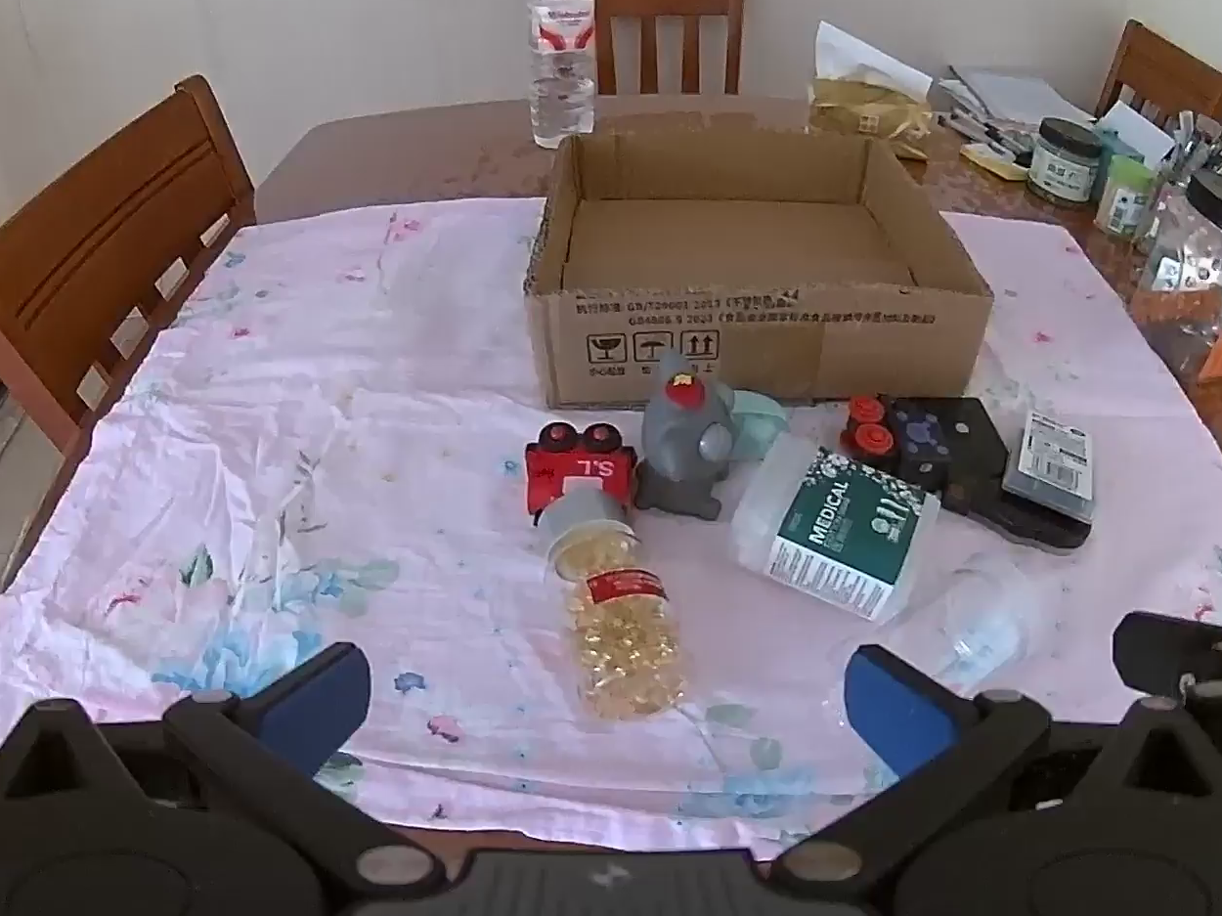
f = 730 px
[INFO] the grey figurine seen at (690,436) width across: 4.1cm.
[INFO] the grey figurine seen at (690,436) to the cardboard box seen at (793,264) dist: 23.3cm.
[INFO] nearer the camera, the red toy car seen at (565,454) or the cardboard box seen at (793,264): The red toy car.
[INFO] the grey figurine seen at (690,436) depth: 30.7cm.
